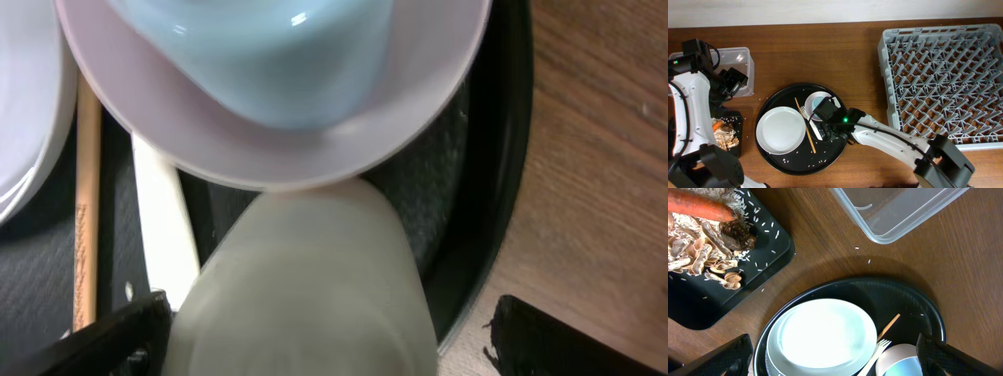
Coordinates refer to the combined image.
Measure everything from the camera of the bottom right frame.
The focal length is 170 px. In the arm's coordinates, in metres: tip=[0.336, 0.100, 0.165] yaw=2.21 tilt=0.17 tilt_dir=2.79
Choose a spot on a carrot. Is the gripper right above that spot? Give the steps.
Carrot: at (699, 208)
Going straight down, the gripper lands at: (819, 263)
Offset right in the picture ≈ -0.128 m
Offset up in the picture ≈ 0.075 m
Picture right, in the arm's axes = (cos(yaw), sin(yaw)) = (cos(2.21), sin(2.21)) = (-0.597, 0.803)
Picture up, in the arm's axes = (-sin(yaw), cos(yaw)) = (-0.803, -0.597)
Move = offset right × picture right + offset up × picture up = -0.128 × (-0.597, 0.803) + 0.075 × (-0.803, -0.597) = (0.016, -0.148) m
Goal = tip + move = (0.336, 0.100) + (0.016, -0.148) = (0.352, -0.048) m
Distance to move = √(0.016² + (-0.148)²) = 0.149 m
Lined up (within 0.02 m)? 0.149 ≥ 0.02, so no
